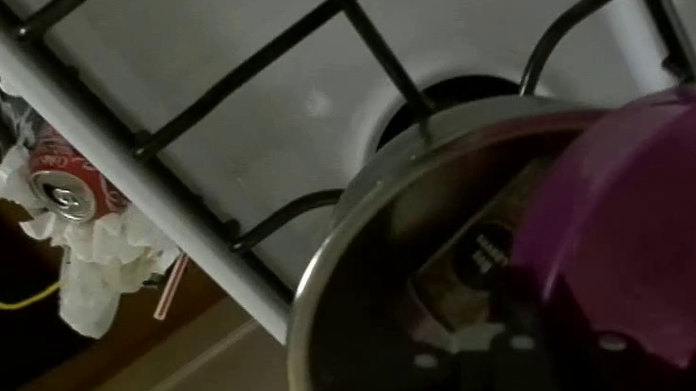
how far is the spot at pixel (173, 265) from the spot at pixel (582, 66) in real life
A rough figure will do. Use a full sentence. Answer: The vector from the spot at pixel (582, 66) to the spot at pixel (173, 265) has a length of 0.41 m.
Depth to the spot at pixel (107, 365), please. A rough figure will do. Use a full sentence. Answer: The scene depth at the spot at pixel (107, 365) is 1.58 m.
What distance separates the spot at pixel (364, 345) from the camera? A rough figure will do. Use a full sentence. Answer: Seen from the camera, the spot at pixel (364, 345) lies at a depth of 0.27 m.
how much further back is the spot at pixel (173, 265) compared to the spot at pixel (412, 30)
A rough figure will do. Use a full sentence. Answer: Taking the spot at pixel (412, 30) as the reference, the spot at pixel (173, 265) is farther away by 0.30 m.
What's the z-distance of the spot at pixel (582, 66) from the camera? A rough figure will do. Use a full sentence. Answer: Looking through the camera, the spot at pixel (582, 66) is about 0.34 m away.
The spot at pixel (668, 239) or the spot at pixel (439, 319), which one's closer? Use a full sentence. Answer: Of the spot at pixel (439, 319) and the spot at pixel (668, 239), the lower depth value goes to the spot at pixel (668, 239).
